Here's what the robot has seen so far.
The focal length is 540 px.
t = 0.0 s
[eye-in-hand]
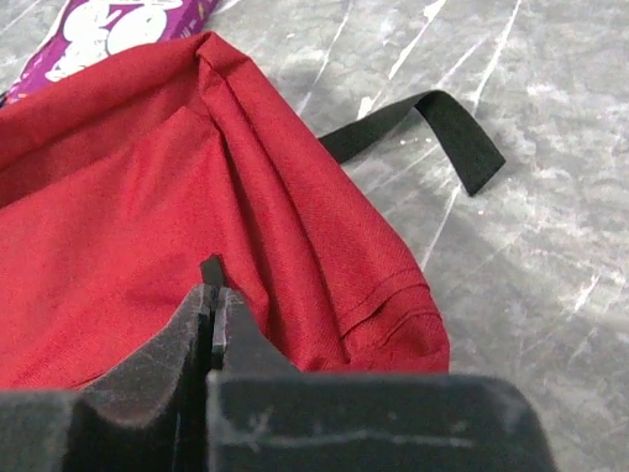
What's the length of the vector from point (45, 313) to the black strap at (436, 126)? 22.7 cm.
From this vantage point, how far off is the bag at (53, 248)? 28.1 cm.
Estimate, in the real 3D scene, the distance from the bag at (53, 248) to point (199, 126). 10.6 cm.
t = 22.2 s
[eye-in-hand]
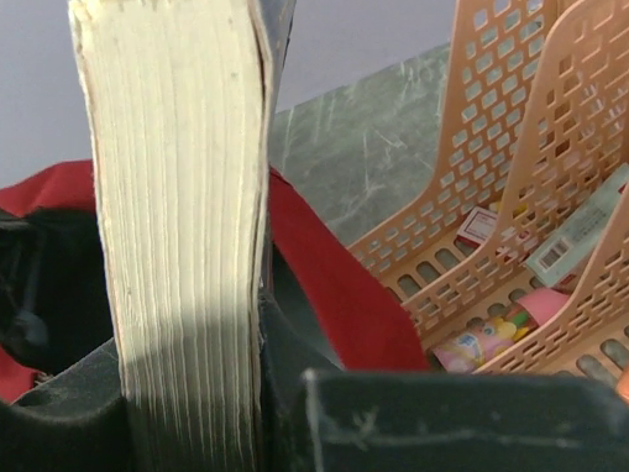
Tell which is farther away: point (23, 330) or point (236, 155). Point (23, 330).
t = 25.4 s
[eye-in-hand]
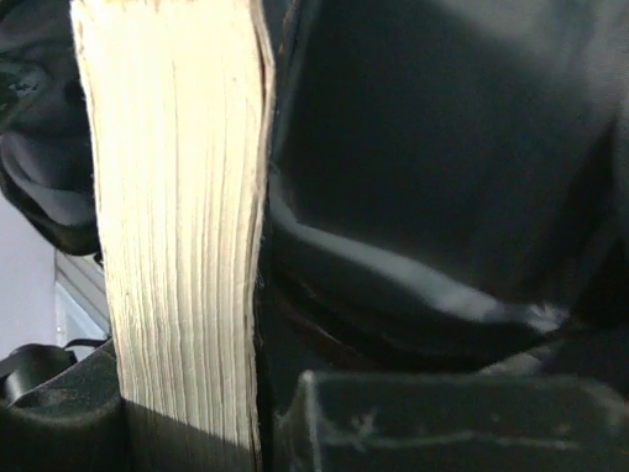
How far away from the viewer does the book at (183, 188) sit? 6.2 cm.
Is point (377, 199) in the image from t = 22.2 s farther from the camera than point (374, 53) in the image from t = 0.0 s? Yes.
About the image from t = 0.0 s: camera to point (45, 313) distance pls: 26.8 cm.
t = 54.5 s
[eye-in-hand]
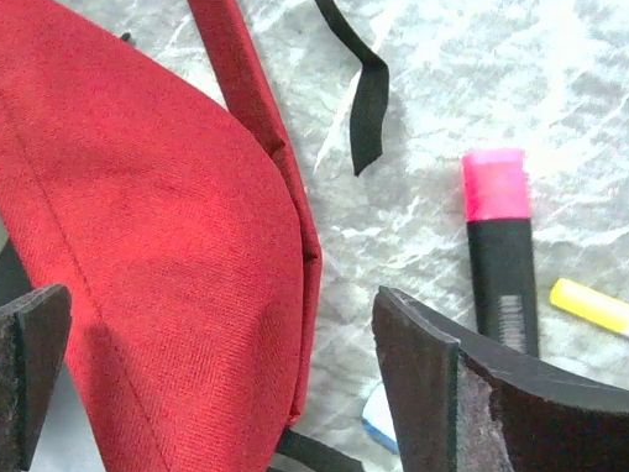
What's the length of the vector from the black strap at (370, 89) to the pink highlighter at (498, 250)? 10.0 cm.
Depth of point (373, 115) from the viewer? 26.8 cm.
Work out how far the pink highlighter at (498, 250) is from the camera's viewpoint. 25.3 cm.
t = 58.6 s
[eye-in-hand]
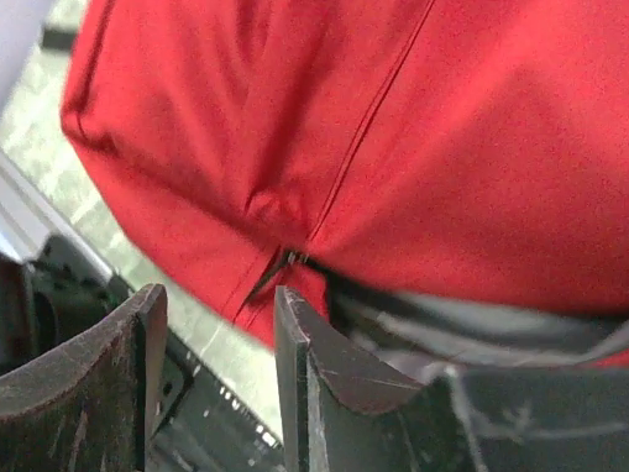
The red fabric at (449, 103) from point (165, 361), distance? 26.3 cm.
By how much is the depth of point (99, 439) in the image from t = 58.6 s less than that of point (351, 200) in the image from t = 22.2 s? 58.1 cm.
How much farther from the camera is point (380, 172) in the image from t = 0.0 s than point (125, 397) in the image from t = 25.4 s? 21.9 cm.
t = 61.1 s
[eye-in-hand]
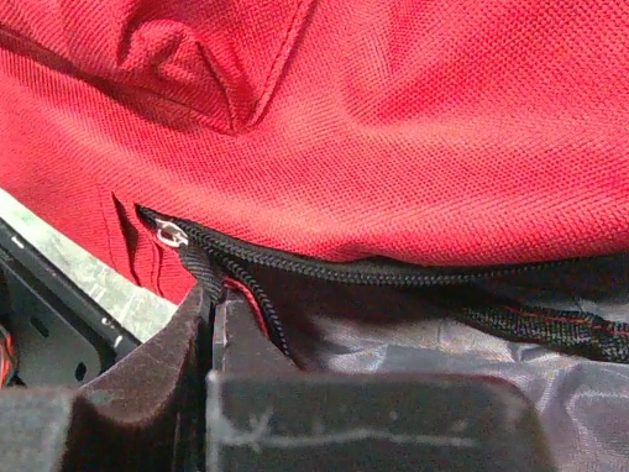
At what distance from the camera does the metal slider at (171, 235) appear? 18.7 cm.
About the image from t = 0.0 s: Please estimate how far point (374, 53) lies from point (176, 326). 26.2 cm.
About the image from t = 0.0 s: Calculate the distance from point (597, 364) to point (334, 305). 10.2 cm.
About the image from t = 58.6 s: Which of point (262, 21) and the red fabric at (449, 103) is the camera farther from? Point (262, 21).
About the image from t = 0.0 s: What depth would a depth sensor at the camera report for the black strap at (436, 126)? 28.7 cm.
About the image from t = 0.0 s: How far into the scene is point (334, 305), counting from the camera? 22.3 cm.
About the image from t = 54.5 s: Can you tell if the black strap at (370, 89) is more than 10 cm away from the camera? Yes.
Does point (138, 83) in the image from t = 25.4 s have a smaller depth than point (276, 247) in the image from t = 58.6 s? Yes.
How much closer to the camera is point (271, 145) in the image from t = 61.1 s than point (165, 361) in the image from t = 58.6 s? 21.7 cm.
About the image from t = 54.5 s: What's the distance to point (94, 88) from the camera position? 16.8 cm.
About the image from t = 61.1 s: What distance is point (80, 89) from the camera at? 16.9 cm.
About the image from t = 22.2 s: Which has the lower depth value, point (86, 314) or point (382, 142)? Point (86, 314).
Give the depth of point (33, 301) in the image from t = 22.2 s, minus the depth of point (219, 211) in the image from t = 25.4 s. 26.9 cm.
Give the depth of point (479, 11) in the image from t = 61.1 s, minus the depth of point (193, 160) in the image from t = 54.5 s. -4.0 cm.
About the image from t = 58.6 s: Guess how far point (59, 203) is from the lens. 46.7 cm.
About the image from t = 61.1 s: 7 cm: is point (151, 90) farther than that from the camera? Yes.
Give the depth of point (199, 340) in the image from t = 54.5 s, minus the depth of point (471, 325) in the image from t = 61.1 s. -2.5 cm.
